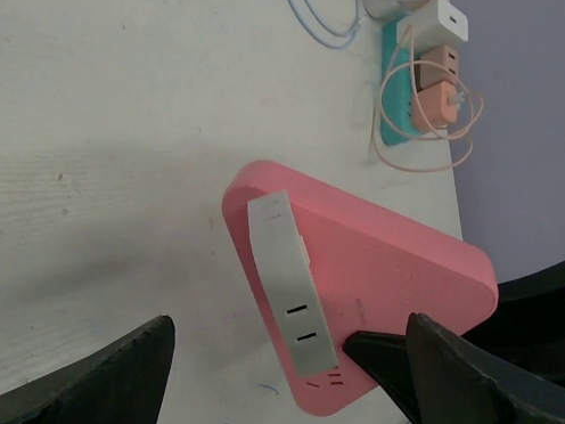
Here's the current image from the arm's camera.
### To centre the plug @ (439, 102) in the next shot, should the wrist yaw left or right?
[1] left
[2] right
2

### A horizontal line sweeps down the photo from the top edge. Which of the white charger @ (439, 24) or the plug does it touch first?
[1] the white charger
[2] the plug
1

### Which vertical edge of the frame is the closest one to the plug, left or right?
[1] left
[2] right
2

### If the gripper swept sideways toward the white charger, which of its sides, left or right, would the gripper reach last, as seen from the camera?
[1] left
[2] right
2

